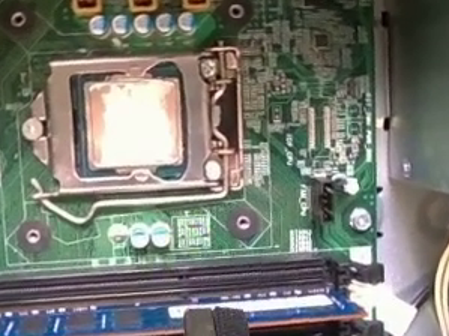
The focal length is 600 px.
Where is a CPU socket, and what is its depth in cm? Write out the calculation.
Position in the image: (120, 125)
Edge pixels: (26, 138), (240, 121)
Apparent size = √((240 − 26)² + (138 − 121)²) = 215 px
Physical size ≈ 7.5 cm
Depth = focal length × physical size ÷ apparent size = 600 × 7.5 ÷ 215 = 20.9 cm
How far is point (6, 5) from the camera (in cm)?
20.1
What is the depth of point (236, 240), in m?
0.22
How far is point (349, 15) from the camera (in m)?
0.21
